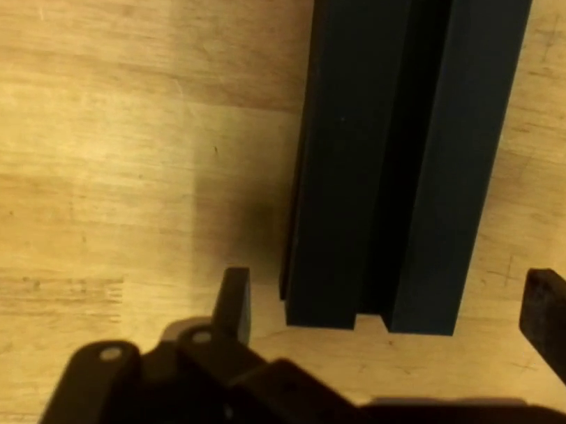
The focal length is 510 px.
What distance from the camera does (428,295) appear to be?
0.633 ft

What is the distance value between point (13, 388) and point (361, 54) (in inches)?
8.41

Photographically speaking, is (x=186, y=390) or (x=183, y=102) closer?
(x=186, y=390)

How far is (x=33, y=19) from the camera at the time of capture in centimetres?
19.3

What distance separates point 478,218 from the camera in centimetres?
18.5

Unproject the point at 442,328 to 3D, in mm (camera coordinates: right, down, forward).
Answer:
(62, 46, 198)

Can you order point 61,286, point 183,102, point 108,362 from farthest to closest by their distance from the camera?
1. point 61,286
2. point 183,102
3. point 108,362

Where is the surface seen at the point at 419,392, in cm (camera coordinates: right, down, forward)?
(6.7, 8.9, 25.1)

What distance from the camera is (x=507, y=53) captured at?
16.7 centimetres

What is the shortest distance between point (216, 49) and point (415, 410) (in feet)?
0.505

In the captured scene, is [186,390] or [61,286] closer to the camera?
[186,390]

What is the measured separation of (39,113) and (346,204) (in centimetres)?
12.6

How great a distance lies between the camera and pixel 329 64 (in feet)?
0.534

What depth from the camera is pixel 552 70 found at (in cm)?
20.8

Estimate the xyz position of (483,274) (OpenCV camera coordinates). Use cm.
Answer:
(9.3, 2.9, 23.4)

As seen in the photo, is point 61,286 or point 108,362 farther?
point 61,286

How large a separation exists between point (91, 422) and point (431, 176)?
0.438ft

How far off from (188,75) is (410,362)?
0.166 m

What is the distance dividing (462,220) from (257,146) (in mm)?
86

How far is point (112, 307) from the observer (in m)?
0.229

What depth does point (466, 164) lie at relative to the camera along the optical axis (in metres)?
0.178

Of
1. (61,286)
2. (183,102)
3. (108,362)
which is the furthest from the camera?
(61,286)

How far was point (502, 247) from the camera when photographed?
230 millimetres
